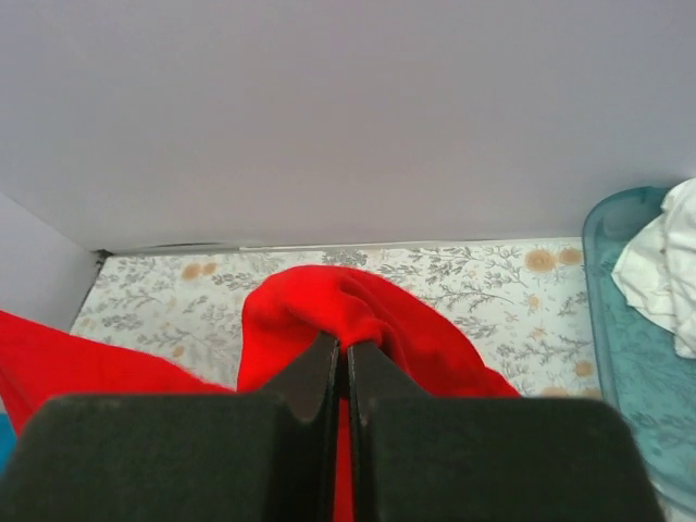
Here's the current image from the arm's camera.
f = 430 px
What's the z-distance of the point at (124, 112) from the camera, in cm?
57.6 centimetres
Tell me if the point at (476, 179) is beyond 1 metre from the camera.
No
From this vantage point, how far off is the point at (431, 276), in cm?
65.6 centimetres
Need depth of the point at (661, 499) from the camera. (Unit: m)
0.438 metres
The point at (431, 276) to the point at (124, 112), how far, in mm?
493 millimetres
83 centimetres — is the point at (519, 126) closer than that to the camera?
Yes
